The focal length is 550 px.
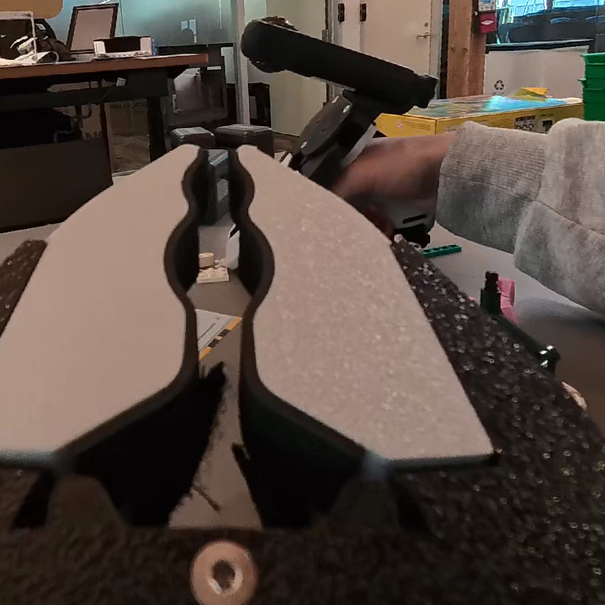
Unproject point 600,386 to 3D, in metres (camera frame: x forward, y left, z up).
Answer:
(0.287, -0.130, -0.032)

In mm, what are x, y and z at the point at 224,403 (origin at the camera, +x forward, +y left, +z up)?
(266, 39, -43)

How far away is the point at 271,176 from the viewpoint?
11.1 cm

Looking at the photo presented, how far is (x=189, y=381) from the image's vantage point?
0.242 ft

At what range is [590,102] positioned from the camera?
63.8 cm

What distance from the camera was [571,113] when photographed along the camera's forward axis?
77.3 cm

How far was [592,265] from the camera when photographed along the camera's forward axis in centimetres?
30.9

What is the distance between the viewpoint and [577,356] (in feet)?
1.017

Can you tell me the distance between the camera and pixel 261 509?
0.213 metres

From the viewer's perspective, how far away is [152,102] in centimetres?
207.2

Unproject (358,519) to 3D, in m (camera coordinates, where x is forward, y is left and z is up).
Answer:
(0.064, -0.005, -0.021)

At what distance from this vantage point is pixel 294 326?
82mm
